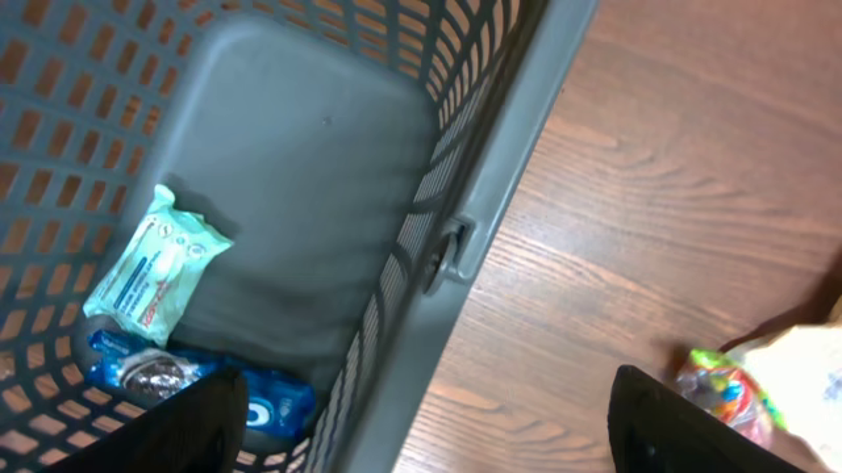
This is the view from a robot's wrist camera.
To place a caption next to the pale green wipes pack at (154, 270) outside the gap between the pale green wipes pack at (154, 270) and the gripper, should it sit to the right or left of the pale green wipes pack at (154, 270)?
left

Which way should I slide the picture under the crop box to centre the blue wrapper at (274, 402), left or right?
right

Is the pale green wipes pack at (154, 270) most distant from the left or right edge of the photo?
right

